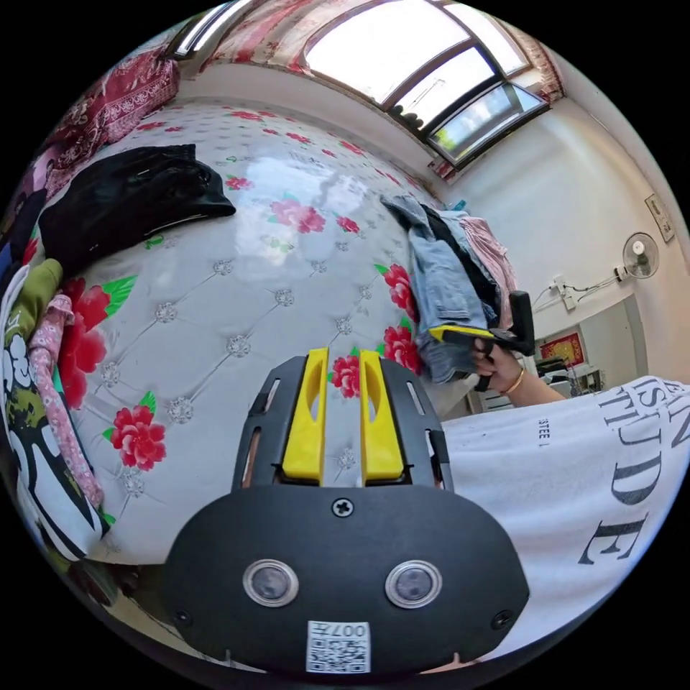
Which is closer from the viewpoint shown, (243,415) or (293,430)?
(293,430)

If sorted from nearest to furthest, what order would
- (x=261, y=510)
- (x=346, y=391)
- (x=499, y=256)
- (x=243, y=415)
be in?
(x=261, y=510) < (x=243, y=415) < (x=346, y=391) < (x=499, y=256)

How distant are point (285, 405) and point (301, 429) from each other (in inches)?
0.55

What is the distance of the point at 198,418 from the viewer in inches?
8.00

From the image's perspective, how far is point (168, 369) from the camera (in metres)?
0.20

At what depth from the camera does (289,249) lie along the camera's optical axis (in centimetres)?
37.1

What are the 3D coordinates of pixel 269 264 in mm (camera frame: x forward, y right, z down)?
(335, -145, -160)

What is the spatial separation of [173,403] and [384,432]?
26.2cm

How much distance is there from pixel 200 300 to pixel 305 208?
368 mm

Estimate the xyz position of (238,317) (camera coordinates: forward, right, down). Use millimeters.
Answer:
(277, -166, -52)

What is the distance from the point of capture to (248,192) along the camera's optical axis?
1.171ft

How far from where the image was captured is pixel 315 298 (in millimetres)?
368

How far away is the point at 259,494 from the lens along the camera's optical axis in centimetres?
4.6

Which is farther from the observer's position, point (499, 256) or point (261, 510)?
point (499, 256)

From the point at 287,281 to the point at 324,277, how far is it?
8.5 centimetres

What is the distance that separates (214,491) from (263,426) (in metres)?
0.22

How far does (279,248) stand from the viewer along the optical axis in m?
0.36

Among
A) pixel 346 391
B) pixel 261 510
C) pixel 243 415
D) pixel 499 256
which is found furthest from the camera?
pixel 499 256

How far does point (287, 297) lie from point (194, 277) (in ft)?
0.53

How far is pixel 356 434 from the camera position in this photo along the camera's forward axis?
321 millimetres

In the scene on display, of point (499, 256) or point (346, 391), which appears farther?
point (499, 256)

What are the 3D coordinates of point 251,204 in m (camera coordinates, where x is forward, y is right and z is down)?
(0.352, -0.220, -0.331)

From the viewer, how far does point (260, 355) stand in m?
0.28
